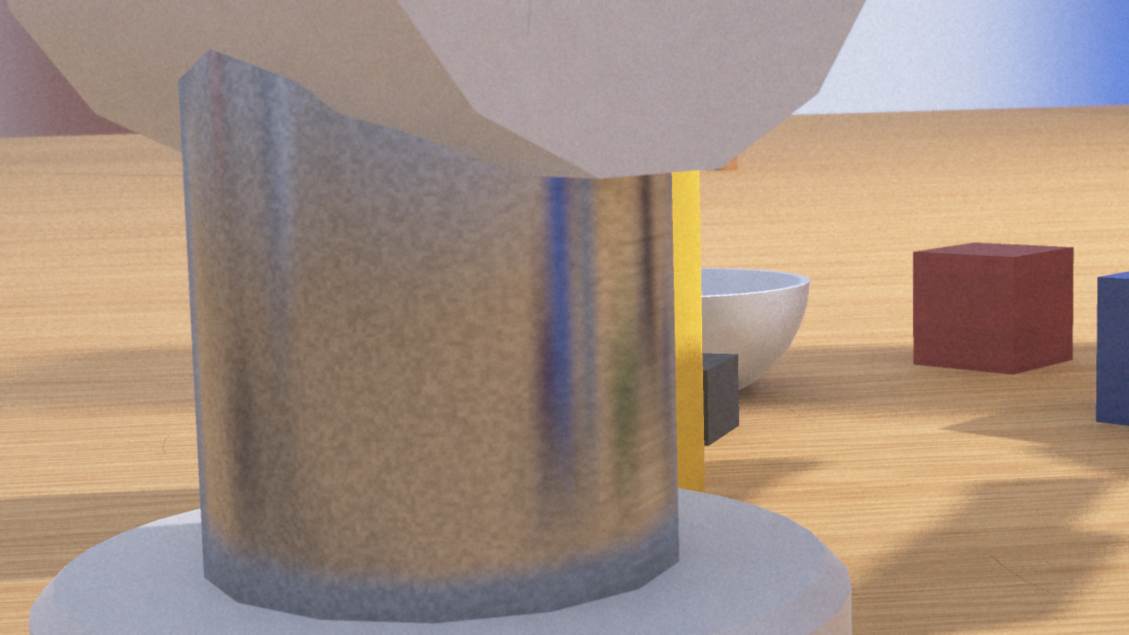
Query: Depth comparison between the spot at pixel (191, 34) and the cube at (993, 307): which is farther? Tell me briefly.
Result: I'd go with the cube at (993, 307).
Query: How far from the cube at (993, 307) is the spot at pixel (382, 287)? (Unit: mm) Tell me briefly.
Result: It comes to 475mm.
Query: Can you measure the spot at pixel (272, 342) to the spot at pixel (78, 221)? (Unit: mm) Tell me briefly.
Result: That's roughly 1438mm.
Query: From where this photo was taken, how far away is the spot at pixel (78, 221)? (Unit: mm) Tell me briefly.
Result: The depth is 1669mm.
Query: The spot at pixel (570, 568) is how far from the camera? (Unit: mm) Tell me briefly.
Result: Somewhere near 290mm.
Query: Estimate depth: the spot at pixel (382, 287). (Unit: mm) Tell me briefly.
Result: 278mm or so.
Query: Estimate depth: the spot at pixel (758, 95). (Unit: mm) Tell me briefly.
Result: Around 283mm.
